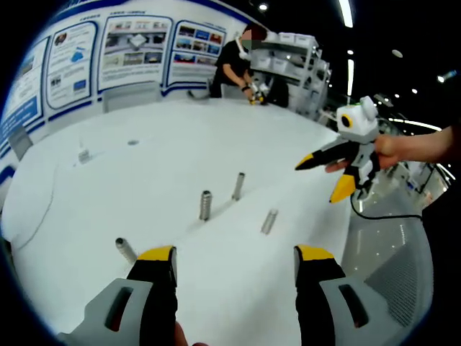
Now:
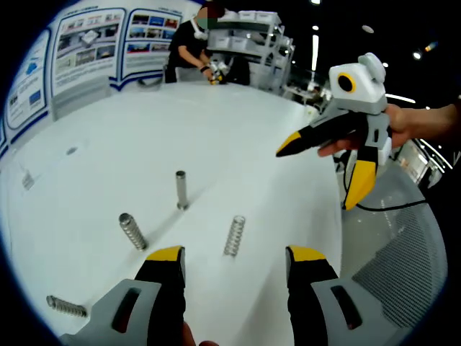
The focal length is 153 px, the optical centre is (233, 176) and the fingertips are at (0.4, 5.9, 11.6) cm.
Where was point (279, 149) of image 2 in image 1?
[298, 165]
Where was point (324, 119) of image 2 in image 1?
[331, 145]
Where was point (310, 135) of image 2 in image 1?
[320, 157]
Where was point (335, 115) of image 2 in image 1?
[339, 143]
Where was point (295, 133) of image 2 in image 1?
[310, 155]
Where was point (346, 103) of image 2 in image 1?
[346, 135]
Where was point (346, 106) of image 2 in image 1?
[347, 137]
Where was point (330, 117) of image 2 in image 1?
[335, 144]
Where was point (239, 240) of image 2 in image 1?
[271, 225]
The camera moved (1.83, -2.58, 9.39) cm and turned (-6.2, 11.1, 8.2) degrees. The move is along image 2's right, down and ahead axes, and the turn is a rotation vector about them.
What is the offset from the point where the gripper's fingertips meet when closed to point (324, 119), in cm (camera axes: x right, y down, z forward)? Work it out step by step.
Match in image 1: (331, 145)
Lens distortion: too large to triangulate
Estimated depth: about 18.0 cm
Right of the camera: about 13.1 cm
Down from the camera: about -8.2 cm
From the fingertips = (right, down, depth) - fingertips = (13.1, -8.2, 18.0) - (0.4, 5.9, 11.6) = (12.7, -14.1, 6.4) cm
Would the fingertips close on that exact spot? no
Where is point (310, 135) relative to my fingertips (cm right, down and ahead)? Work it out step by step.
Match in image 1: (320, 157)
Lens distortion: too large to triangulate
Estimated depth: about 18.8 cm
Right of the camera: about 10.8 cm
Down from the camera: about -5.6 cm
From the fingertips = (right, down, depth) - fingertips = (10.8, -5.6, 18.8) - (0.4, 5.9, 11.6) = (10.4, -11.5, 7.2) cm
Would the fingertips close on that exact spot? no
